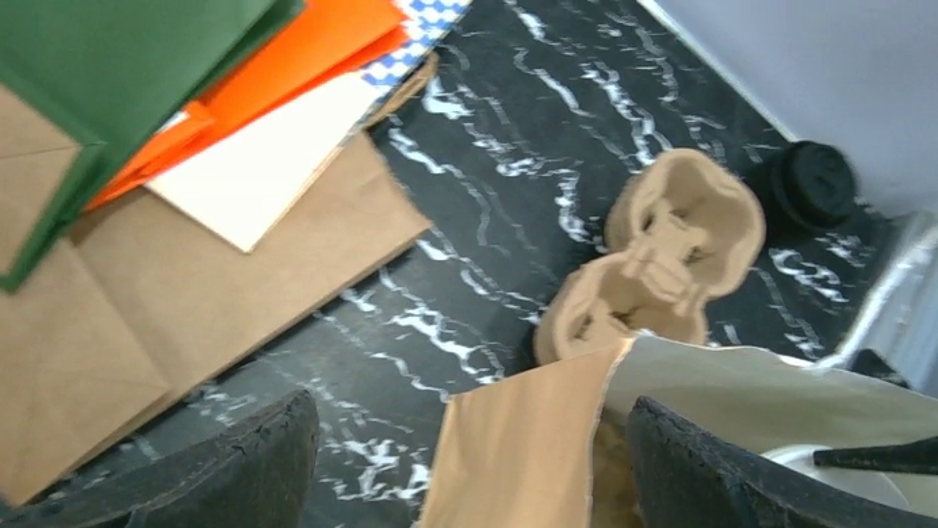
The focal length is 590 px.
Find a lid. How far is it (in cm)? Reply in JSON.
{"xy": [818, 179], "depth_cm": 51.5}
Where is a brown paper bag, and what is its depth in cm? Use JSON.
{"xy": [209, 301], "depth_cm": 37.2}
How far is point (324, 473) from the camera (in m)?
0.408
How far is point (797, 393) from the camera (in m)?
0.217
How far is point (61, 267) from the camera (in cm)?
34.0
